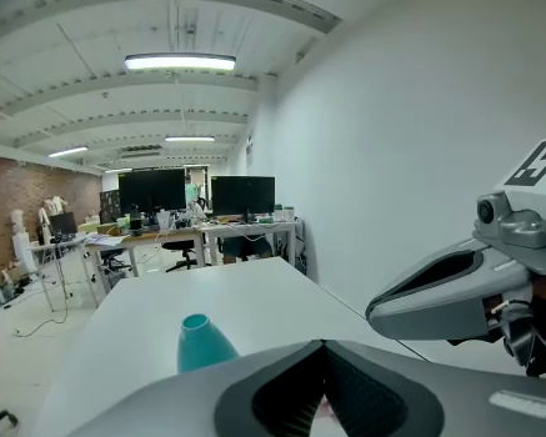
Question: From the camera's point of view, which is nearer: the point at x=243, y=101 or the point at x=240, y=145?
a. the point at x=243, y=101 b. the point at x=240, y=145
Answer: a.

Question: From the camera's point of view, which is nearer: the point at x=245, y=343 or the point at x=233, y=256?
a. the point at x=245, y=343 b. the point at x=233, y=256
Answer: a.

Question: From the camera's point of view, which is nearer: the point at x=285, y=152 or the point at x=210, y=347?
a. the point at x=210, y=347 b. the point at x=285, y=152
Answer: a.

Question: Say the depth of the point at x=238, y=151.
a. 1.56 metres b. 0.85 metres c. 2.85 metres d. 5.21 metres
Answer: d.

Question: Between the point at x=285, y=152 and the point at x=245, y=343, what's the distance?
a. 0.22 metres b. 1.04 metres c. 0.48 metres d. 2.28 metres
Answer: d.

